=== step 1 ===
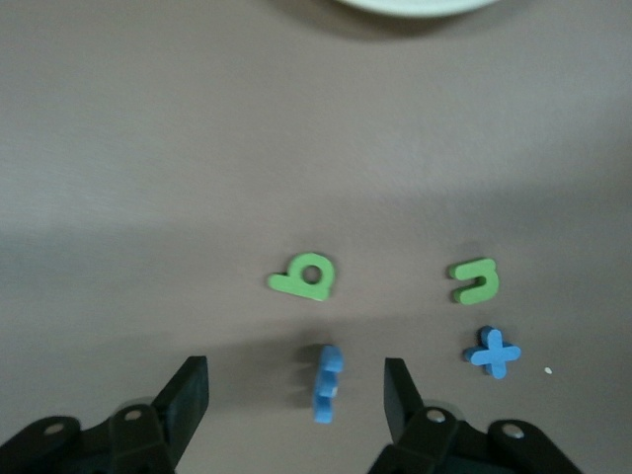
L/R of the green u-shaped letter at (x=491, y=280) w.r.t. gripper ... right
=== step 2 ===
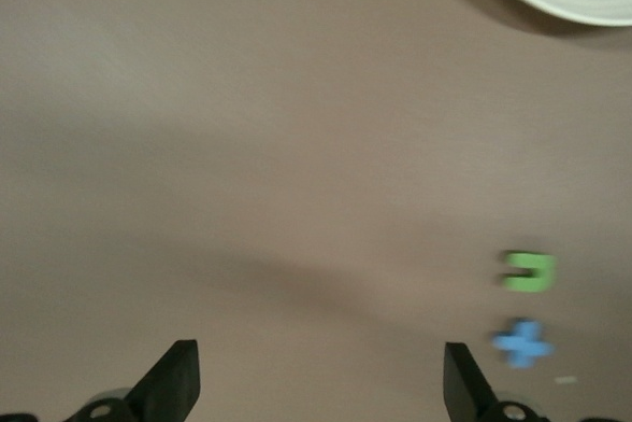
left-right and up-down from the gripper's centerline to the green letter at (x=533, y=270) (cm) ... right 12.2, then up 1.7
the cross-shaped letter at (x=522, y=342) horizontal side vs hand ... right
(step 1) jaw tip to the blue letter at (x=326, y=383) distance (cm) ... 3.4
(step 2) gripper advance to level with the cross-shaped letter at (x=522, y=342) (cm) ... 8.2
